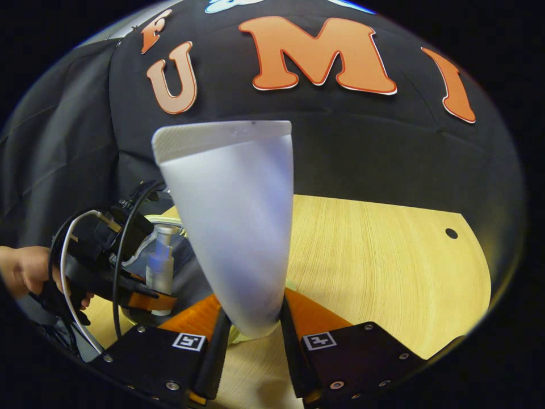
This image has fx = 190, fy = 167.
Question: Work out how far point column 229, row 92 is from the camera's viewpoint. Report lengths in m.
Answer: 0.41 m from the camera.

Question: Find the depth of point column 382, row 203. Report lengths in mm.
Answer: About 511 mm.

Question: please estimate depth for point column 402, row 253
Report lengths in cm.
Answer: The depth is 34 cm.

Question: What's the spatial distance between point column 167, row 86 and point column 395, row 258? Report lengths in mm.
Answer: 857 mm

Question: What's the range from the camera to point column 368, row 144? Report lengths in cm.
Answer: 40 cm, roughly.

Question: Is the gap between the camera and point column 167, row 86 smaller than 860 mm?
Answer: yes

